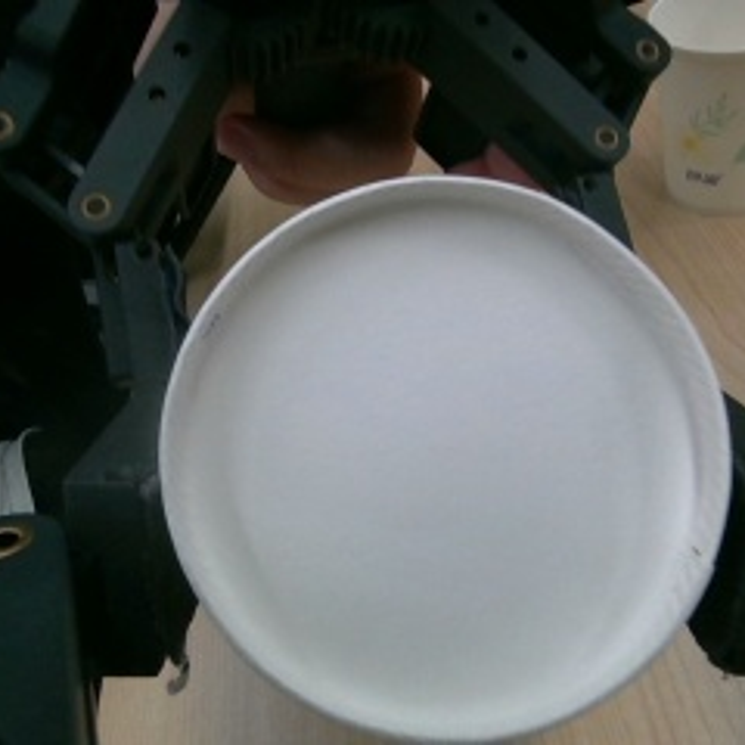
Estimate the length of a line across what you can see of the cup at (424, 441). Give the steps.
True size ≈ 5.8 cm
Endpoints: (243, 260), (645, 662)
Size in the image = sqrt((645 - 243)^2 + (662 - 260)^2) = 569 px
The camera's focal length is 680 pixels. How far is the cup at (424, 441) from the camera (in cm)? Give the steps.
Distance = focal length * true size / size in the image = 680 * 5.8 / 569 = 6.9 cm
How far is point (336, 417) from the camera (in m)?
0.07
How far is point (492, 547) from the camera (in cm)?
6.9
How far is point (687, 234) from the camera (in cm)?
29.9
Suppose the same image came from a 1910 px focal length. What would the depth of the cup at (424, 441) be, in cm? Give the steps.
Distance = focal length * true size / size in the image = 1910 * 5.8 / 569 = 19.5 cm
